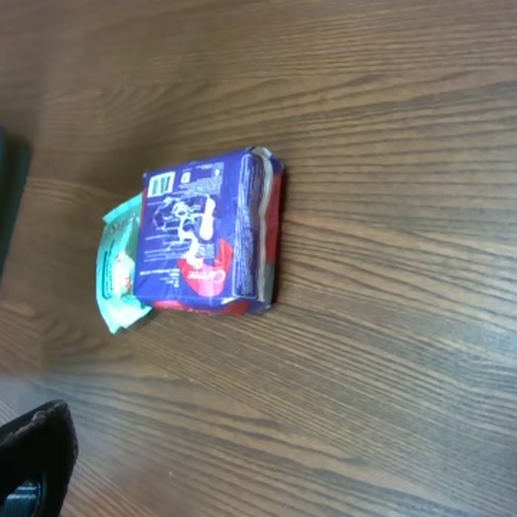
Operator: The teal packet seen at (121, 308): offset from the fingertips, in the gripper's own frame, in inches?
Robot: left by 6.8 inches, then down by 6.4 inches, then forward by 12.4 inches
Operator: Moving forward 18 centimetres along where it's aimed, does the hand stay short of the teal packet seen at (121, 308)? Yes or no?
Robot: yes
